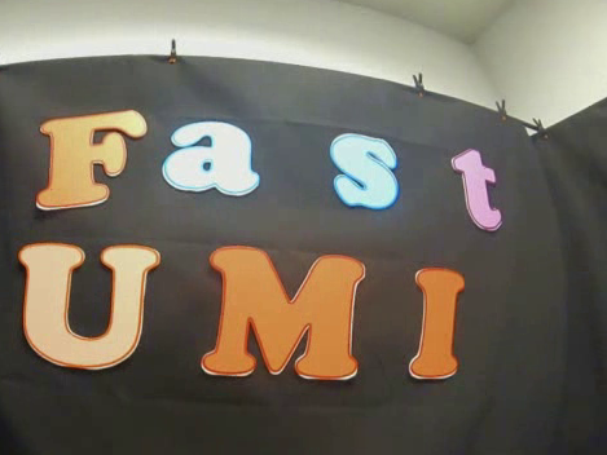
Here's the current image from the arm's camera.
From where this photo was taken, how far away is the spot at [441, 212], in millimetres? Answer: 1060 millimetres.
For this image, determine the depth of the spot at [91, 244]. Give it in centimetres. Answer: 82.5 centimetres.
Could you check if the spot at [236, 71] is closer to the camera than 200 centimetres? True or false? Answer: True.
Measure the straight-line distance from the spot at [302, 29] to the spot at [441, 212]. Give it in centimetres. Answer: 100.1 centimetres.
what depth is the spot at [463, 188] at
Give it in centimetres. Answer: 109.9 centimetres.
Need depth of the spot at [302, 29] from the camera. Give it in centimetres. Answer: 151.7 centimetres.
